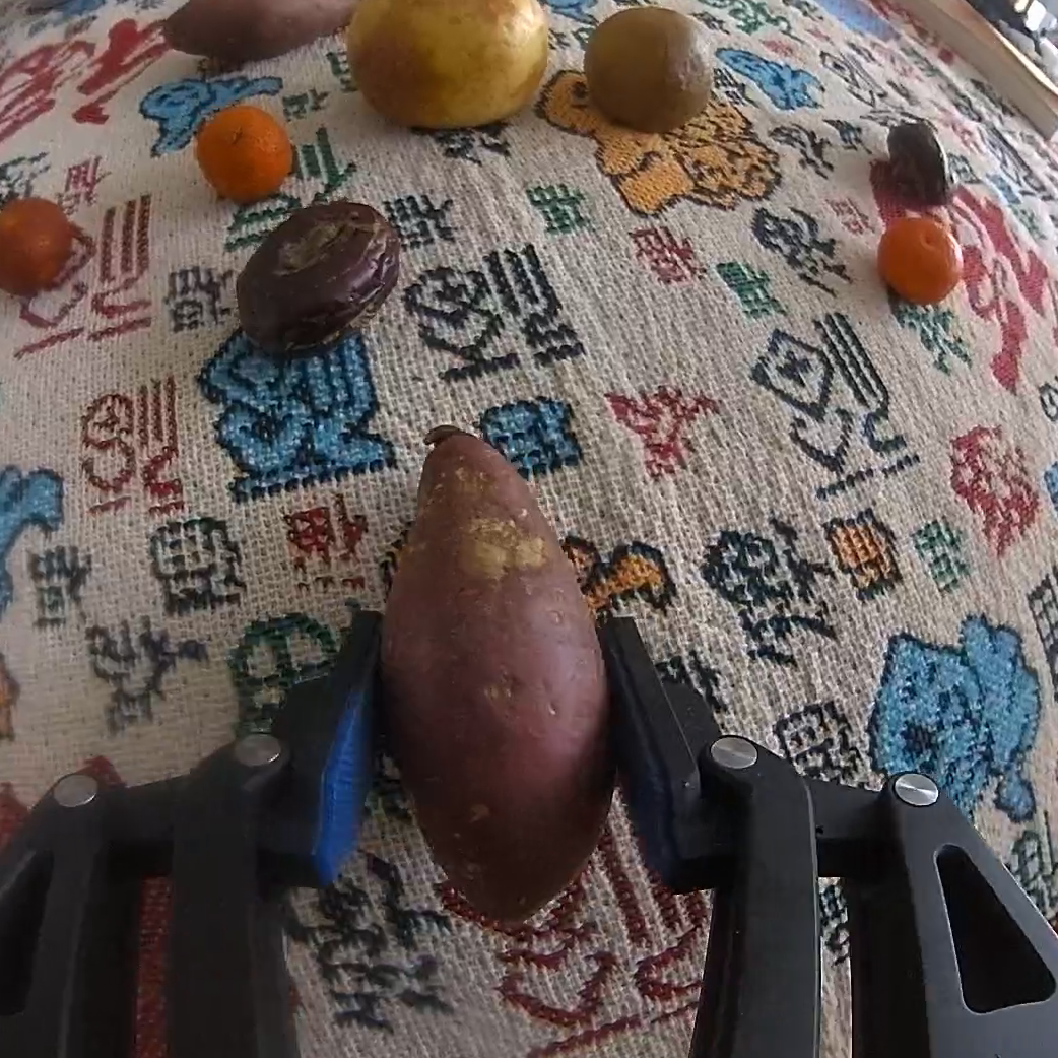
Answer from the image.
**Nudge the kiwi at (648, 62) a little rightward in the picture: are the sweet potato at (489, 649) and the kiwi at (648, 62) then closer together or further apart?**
Further apart

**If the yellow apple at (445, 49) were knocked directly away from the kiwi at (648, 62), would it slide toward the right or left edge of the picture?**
Left

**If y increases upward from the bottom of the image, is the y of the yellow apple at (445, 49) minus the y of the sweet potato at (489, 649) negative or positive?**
Positive

